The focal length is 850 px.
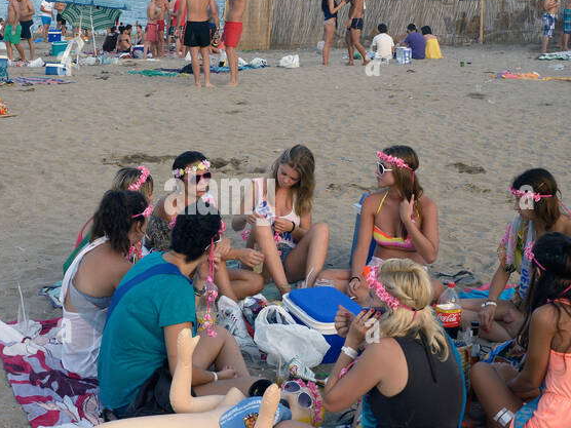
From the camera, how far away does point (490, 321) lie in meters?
4.68

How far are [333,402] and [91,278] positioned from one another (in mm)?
1579

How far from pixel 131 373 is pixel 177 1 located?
16317mm

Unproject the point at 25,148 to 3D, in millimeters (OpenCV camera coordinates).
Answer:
(-2818, -712, 9044)

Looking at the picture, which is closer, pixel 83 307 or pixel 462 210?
pixel 83 307

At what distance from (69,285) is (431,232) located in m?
2.18

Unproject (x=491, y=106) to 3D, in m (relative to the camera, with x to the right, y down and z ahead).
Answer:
(2.79, -1.46, 11.90)

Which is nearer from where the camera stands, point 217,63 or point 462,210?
point 462,210

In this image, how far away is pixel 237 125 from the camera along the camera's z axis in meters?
10.4

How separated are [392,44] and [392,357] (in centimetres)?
1463

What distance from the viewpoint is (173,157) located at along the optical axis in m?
8.73

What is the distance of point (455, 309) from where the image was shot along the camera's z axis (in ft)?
15.0

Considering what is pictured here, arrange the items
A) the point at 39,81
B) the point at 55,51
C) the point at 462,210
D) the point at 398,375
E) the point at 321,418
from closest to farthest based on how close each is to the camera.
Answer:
1. the point at 398,375
2. the point at 321,418
3. the point at 462,210
4. the point at 39,81
5. the point at 55,51

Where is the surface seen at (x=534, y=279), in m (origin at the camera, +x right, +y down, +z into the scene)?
(1.05, 0.28, 3.70)

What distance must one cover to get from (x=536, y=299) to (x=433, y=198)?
13.2ft

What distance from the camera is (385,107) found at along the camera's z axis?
1168 centimetres

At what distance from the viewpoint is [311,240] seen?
5252 millimetres

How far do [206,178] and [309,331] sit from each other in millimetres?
1089

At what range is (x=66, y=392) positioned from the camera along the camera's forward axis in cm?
412

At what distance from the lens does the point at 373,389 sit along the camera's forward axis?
313 centimetres

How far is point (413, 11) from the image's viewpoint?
21079 millimetres

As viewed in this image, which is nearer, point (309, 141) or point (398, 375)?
point (398, 375)

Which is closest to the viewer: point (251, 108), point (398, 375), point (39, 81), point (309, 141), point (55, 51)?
point (398, 375)
